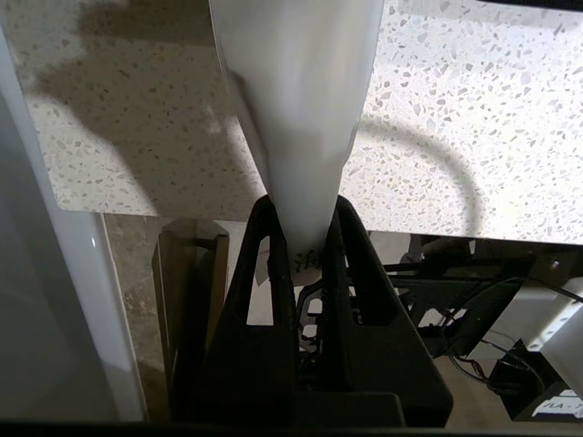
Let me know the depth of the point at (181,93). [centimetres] 20.4
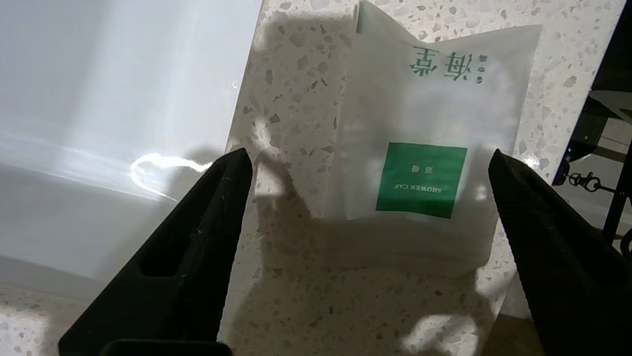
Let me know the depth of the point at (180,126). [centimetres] 15.2
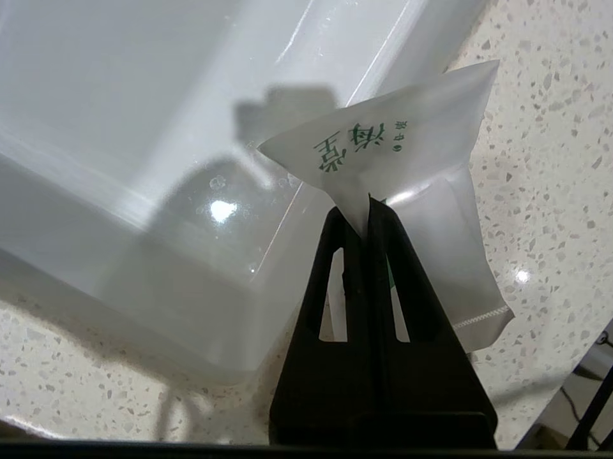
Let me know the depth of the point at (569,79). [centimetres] 16.2
